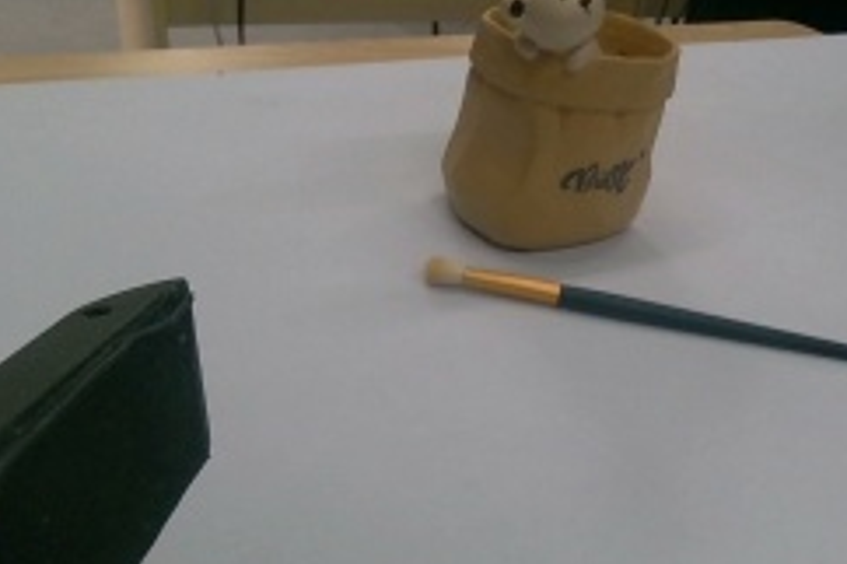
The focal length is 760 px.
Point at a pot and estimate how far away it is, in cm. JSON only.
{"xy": [558, 134], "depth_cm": 27.0}
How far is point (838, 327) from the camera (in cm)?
28.6
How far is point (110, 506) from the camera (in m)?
0.072
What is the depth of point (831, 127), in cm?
46.8
